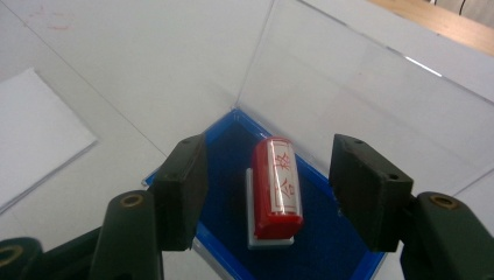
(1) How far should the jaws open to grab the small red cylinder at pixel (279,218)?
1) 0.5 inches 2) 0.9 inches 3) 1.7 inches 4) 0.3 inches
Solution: 2
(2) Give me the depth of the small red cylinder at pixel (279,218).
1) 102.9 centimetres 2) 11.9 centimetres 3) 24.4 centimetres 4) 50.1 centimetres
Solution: 2
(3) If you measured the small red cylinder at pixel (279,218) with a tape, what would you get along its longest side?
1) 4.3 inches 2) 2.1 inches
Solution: 2
